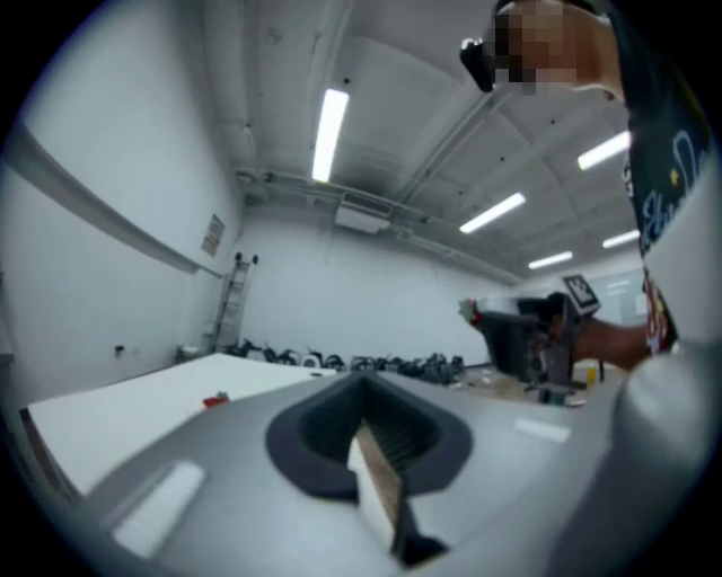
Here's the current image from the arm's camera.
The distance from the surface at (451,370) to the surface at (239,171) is 5.28 meters.
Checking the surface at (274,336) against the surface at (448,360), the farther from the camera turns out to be the surface at (448,360).
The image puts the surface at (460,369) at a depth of 3.50 meters.
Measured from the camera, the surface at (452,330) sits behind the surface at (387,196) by 0.88 meters.
